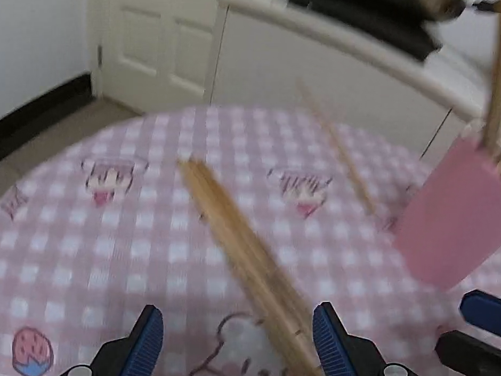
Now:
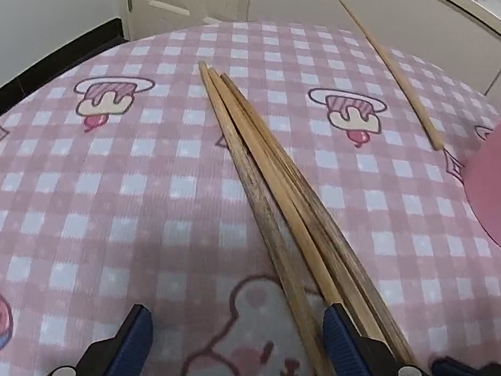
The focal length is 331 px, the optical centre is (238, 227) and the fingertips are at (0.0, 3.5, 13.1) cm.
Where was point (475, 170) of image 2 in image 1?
[404, 223]
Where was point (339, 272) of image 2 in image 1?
[293, 308]
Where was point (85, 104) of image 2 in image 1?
[92, 181]
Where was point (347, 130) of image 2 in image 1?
[298, 203]
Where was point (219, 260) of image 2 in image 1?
[208, 304]
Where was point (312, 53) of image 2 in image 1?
[271, 137]
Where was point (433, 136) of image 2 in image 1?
[369, 201]
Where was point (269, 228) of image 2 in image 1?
[243, 279]
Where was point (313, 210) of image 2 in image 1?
[273, 266]
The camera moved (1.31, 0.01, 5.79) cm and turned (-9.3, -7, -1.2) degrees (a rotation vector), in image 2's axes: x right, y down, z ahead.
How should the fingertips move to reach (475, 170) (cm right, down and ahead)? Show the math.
In image 1: (404, 223)
Lens distortion: too large to triangulate
Estimated depth ≈ 16.3 cm
Right of the camera ≈ 14.6 cm
Down from the camera ≈ -3.5 cm
Offset = (right, down, depth) - fingertips = (14.6, -3.5, 16.3) - (0.0, 3.5, 13.1) = (14.6, -7.0, 3.2) cm
Between the fingers? no
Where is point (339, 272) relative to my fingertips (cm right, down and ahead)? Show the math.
In image 1: (293, 308)
Lens distortion: too large to triangulate
Estimated depth ≈ 13.4 cm
Right of the camera ≈ 4.3 cm
Down from the camera ≈ 1.9 cm
Offset = (right, down, depth) - fingertips = (4.3, 1.9, 13.4) - (0.0, 3.5, 13.1) = (4.3, -1.6, 0.3) cm
Between the fingers? maybe
